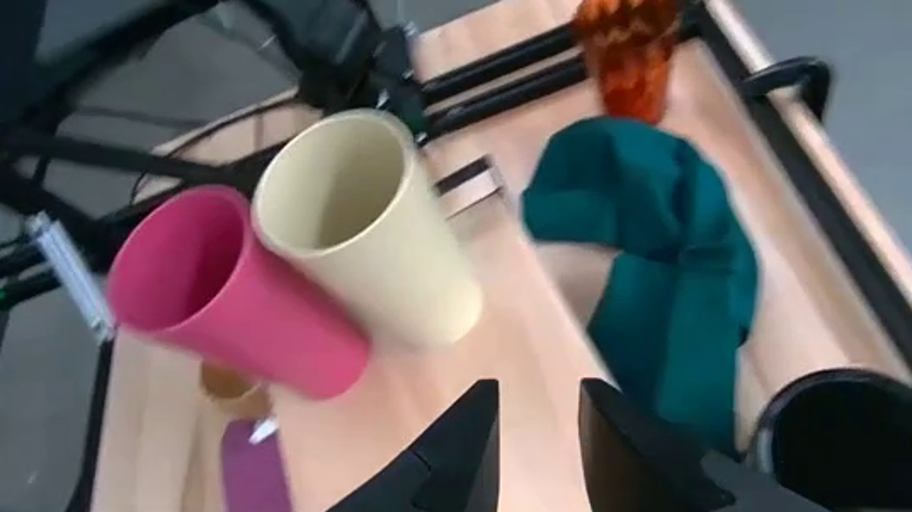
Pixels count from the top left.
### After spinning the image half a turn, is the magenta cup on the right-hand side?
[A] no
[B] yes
[B]

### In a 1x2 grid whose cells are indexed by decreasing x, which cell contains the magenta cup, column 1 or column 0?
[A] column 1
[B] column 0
[A]

